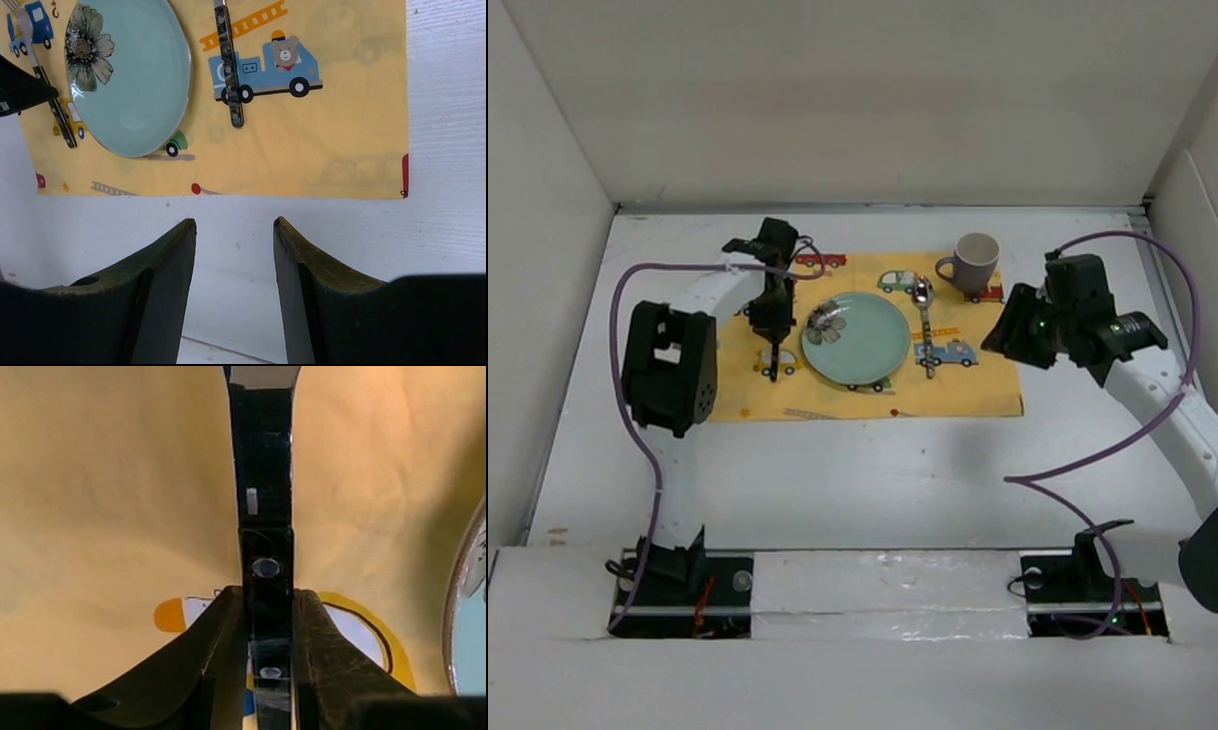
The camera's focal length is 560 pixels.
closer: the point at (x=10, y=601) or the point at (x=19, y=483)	The point at (x=19, y=483)
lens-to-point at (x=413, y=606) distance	16 centimeters
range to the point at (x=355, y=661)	9 centimeters
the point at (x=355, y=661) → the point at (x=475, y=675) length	9 centimeters
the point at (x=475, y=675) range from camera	16 centimeters
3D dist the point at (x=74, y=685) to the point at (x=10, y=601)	4 centimeters
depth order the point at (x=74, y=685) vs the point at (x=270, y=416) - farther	The point at (x=74, y=685)
